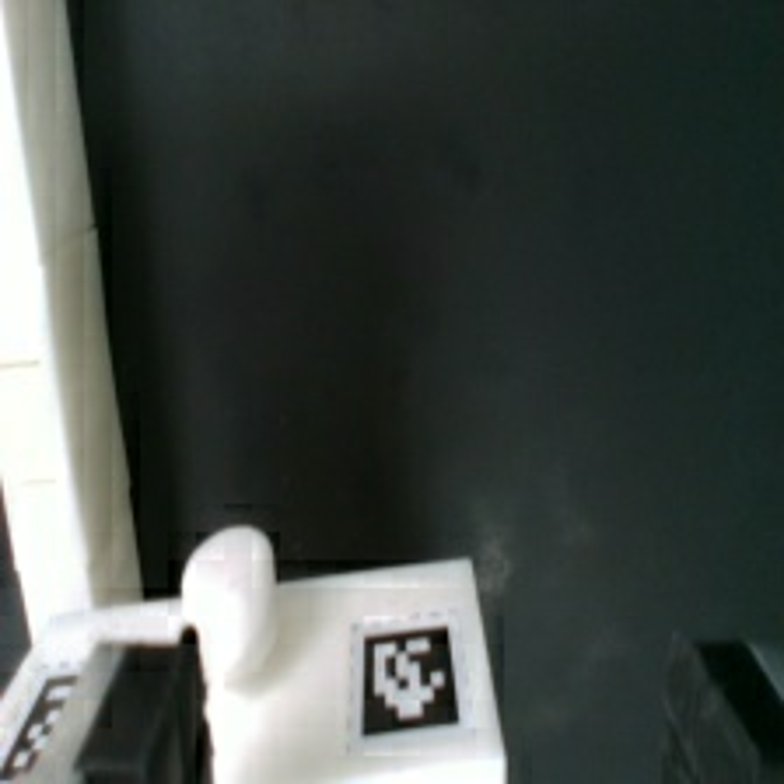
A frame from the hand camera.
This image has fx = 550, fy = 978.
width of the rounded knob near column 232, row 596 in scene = 0.019 m.
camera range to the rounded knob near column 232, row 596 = 0.114 m.
